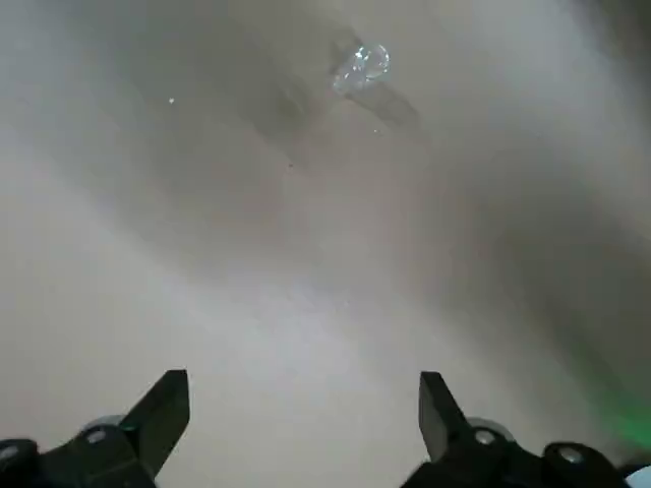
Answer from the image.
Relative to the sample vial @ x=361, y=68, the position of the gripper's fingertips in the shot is lower.
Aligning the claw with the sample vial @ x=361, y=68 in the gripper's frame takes 3 cm to the right and 18 cm up.
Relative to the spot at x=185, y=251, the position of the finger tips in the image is lower.
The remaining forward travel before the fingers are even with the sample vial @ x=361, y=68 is 21 cm.
